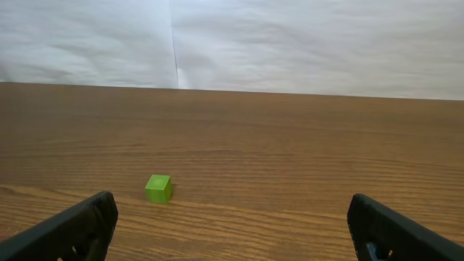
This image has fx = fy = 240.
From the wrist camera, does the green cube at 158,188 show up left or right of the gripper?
That's left.
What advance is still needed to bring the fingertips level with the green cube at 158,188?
The green cube at 158,188: 15.9 cm.
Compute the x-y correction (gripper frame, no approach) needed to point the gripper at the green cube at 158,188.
It's 9.6 cm left and 13.3 cm down in the gripper's frame.
